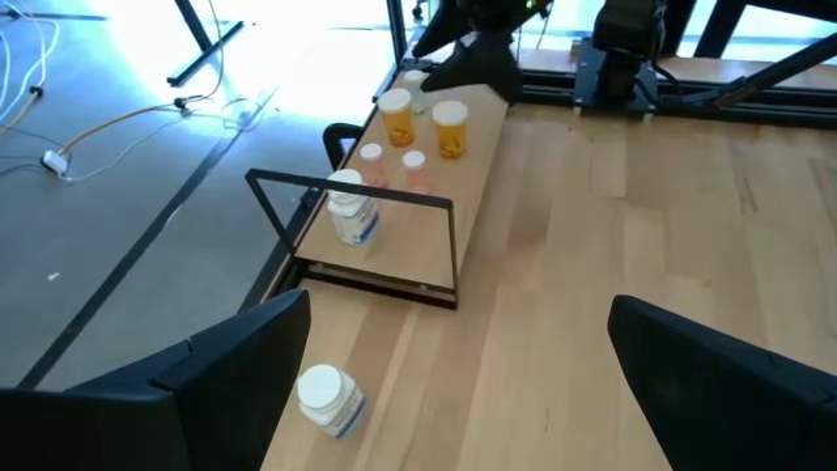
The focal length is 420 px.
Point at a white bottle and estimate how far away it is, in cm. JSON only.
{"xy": [332, 399], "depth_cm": 36.0}
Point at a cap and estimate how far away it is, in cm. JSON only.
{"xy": [451, 110], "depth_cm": 54.0}
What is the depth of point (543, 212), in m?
0.566
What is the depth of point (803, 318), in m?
0.444
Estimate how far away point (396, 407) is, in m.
0.431
